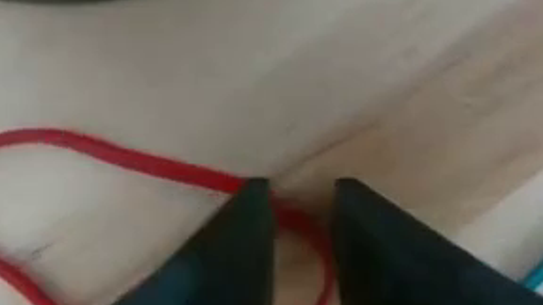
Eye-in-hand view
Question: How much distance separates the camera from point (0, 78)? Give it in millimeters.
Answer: 97 millimeters

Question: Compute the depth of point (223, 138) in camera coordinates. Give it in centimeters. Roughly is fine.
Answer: 10 centimeters

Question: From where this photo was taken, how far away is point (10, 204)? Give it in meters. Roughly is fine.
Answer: 0.10 meters

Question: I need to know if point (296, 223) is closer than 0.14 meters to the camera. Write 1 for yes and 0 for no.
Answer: 1

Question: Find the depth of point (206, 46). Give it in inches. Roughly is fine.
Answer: 4 inches

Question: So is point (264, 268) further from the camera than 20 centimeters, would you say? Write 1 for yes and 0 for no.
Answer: 0

